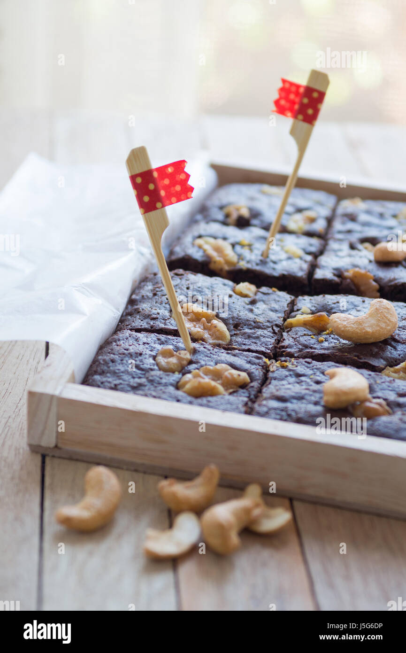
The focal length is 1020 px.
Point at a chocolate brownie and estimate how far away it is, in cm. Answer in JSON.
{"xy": [158, 384], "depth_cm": 37.5}
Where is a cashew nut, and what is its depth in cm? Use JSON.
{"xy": [366, 323], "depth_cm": 39.9}
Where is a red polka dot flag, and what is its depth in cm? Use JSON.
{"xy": [161, 186], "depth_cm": 38.6}
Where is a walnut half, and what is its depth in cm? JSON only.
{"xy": [213, 381], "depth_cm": 38.0}
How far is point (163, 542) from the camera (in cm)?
33.2
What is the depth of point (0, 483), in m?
0.355
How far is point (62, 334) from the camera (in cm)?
38.2
